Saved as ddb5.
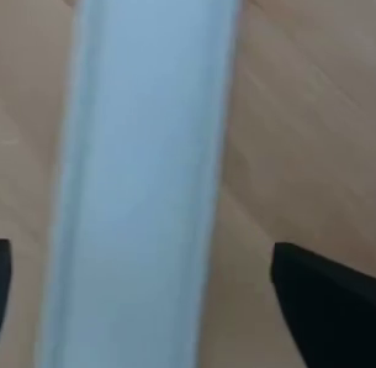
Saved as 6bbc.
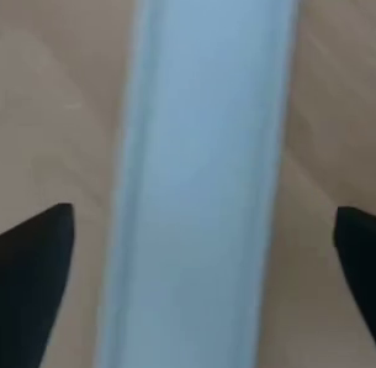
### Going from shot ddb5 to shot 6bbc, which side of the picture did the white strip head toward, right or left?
Right.

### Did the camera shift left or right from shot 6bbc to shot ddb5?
Right.

